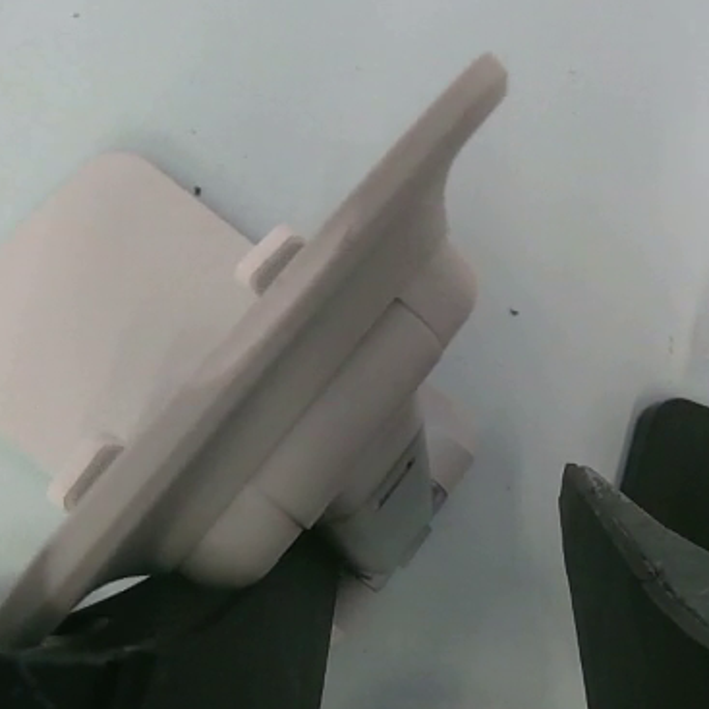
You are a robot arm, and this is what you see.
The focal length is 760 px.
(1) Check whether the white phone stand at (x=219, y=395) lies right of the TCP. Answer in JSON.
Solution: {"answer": false}
